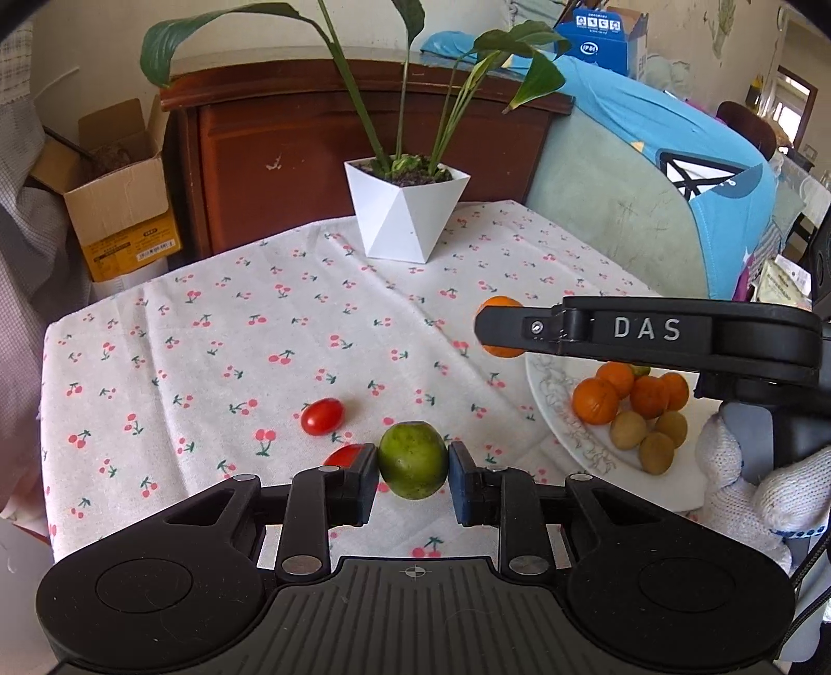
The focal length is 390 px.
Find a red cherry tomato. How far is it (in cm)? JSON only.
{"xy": [321, 418], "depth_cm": 20.7}
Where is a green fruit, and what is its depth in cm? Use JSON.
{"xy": [414, 460], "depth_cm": 13.4}
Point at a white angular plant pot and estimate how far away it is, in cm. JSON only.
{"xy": [402, 224], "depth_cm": 31.6}
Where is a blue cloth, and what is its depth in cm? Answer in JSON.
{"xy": [731, 214], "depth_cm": 31.2}
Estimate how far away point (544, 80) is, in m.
0.147
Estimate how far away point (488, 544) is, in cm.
18.4
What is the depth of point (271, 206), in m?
0.323
